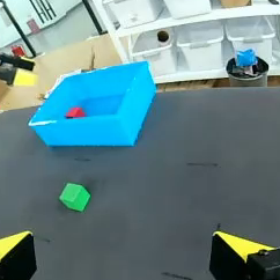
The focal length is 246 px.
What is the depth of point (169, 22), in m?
1.274
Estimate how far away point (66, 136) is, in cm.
45.8
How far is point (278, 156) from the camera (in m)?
0.293
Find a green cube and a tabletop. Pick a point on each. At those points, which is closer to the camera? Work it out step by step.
Green cube: at (75, 196), depth: about 35.2 cm
Tabletop: at (261, 169), depth: about 29.3 cm
Comparison: 29.3 < 35.2
Closer to the camera: tabletop
